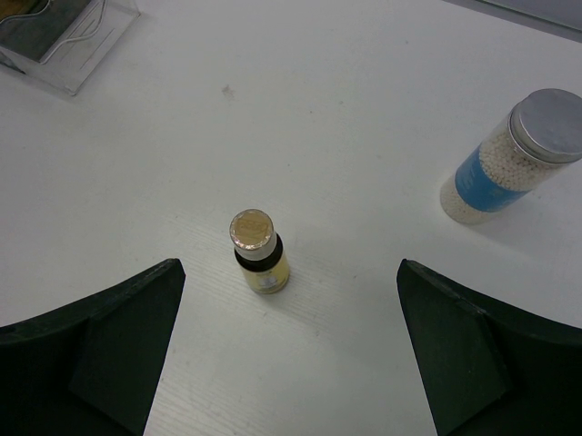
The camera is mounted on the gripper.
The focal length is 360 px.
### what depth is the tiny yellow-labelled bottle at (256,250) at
223 millimetres

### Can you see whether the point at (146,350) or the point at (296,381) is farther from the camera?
The point at (296,381)

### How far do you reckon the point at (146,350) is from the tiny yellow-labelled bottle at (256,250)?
115 millimetres

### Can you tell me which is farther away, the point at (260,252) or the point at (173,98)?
The point at (173,98)

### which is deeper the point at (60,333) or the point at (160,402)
The point at (160,402)

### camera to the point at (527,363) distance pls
66 millimetres

